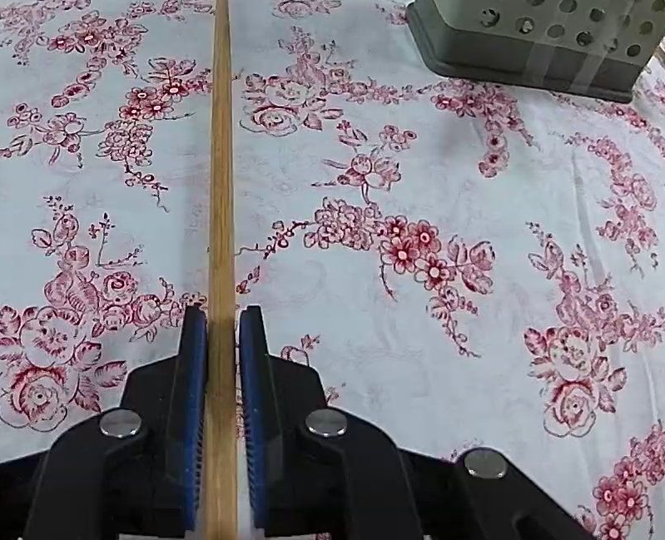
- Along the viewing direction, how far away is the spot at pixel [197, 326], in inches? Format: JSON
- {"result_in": 4.4}
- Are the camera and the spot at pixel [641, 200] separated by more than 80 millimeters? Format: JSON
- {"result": true}
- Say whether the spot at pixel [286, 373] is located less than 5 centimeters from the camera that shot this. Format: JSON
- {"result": false}
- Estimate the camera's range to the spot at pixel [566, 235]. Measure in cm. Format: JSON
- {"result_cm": 17.3}
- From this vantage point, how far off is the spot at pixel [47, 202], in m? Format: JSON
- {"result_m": 0.139}
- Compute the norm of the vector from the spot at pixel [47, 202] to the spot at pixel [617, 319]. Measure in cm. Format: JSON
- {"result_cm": 19.1}
